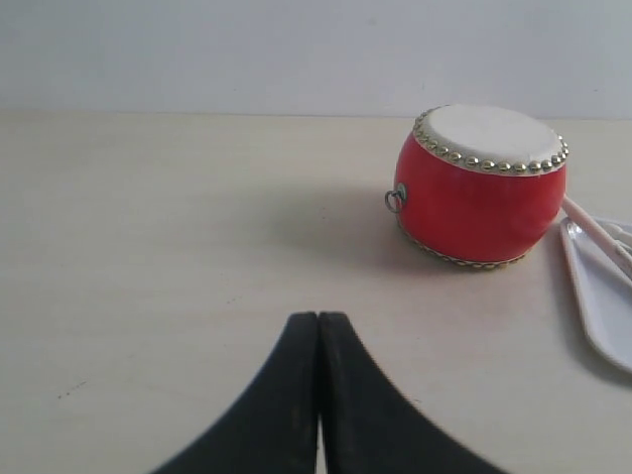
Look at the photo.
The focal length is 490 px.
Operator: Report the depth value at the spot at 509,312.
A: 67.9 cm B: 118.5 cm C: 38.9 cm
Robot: C: 38.9 cm
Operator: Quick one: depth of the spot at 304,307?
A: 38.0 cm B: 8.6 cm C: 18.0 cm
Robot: A: 38.0 cm
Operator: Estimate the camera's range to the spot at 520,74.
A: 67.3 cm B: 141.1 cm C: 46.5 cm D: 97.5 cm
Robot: A: 67.3 cm
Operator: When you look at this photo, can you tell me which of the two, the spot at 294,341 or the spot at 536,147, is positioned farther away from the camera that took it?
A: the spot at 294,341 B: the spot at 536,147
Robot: B: the spot at 536,147
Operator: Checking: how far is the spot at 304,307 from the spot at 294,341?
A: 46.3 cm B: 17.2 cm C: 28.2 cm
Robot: C: 28.2 cm
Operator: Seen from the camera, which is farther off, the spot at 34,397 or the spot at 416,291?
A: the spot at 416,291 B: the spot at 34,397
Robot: A: the spot at 416,291
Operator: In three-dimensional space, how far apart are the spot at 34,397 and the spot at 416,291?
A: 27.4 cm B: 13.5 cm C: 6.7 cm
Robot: A: 27.4 cm
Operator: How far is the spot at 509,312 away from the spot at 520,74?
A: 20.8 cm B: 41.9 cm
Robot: B: 41.9 cm
